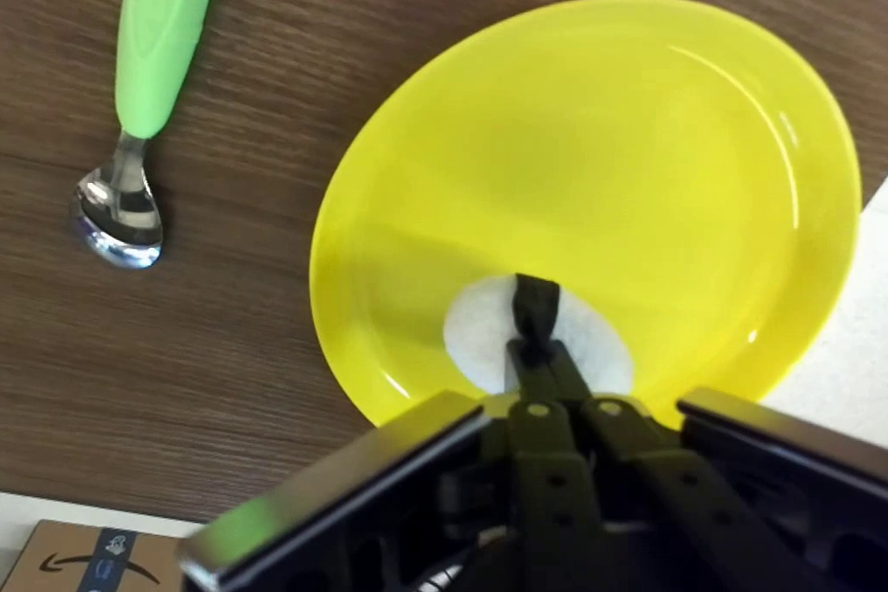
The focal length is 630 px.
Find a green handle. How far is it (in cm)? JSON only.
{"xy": [148, 104], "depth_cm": 18.1}
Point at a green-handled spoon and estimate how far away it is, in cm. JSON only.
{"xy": [114, 212], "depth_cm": 20.7}
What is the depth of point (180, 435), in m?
0.266
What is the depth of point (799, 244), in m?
0.223
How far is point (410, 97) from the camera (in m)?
0.191
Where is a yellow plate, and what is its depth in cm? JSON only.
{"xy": [609, 154], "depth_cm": 20.9}
